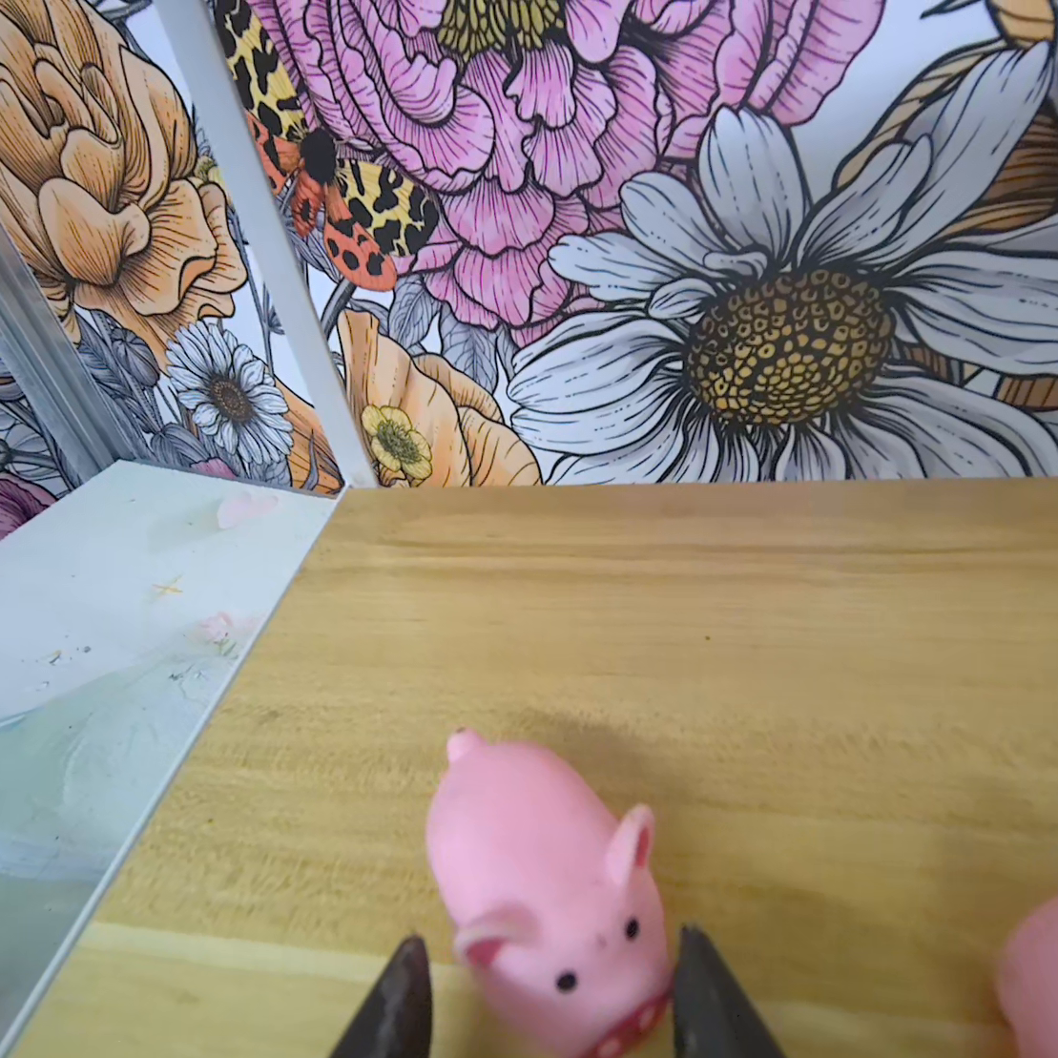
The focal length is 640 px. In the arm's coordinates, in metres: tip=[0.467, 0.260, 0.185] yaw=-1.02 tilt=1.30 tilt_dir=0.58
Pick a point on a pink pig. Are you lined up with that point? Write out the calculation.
Pink pig: pixel (552, 918)
Going straight down, the gripper lands at: (543, 970)
Gap right in the picture: about 0.003 m
Gap up in the picture: about -0.001 m
Picture right, in the arm's axes = (cos(yaw), sin(yaw)) = (cos(-1.02), sin(-1.02)) = (0.523, -0.852)
Picture up, in the arm's axes = (-sin(yaw), cos(yaw)) = (0.852, 0.523)
Move = gap right * picture right + gap up * picture up = 0.003 * (0.523, -0.852) + (-0.001) * (0.852, 0.523) = (0.001, -0.003) m
Goal = tip + move = (0.467, 0.260) + (0.001, -0.003) = (0.468, 0.257) m
Length of the move = sqrt(0.001^2 + (-0.003)^2) = 0.003 m
Lined up (within 0.02 m)? 0.003 < 0.02, so yes
